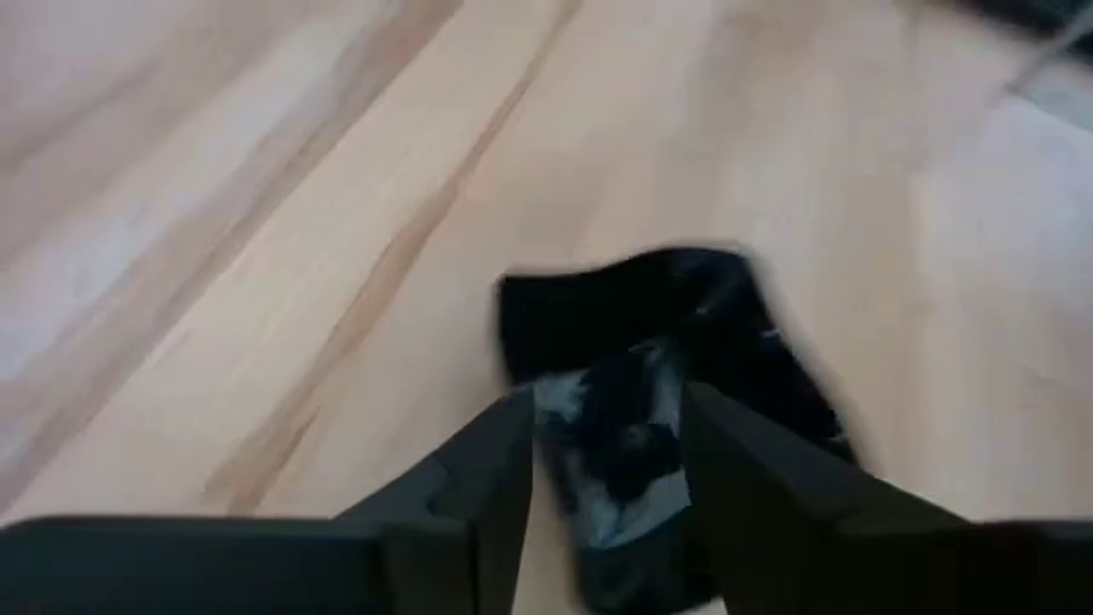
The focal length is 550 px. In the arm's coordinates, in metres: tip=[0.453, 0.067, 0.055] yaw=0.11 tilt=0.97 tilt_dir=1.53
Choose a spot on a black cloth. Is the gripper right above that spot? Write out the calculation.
Black cloth: pixel (658, 419)
Going straight down, the gripper lands at: (560, 464)
Error right in the image ≈ 0.024 m
Error up in the image ≈ 0.011 m
Image right, in the arm's axes = (cos(yaw), sin(yaw)) = (cos(0.11), sin(0.11)) = (0.994, 0.110)
Image up, in the arm's axes = (-sin(yaw), cos(yaw)) = (-0.110, 0.994)
Move = error right × image right + error up × image up = 0.024 × (0.994, 0.110) + 0.011 × (-0.110, 0.994) = (0.023, 0.014) m
Goal = tip + move = (0.453, 0.067) + (0.023, 0.014) = (0.476, 0.081) m
Length of the move = √(0.023² + 0.014²) = 0.027 m
Lined up (within 0.02 m)? 0.027 ≥ 0.02, so no
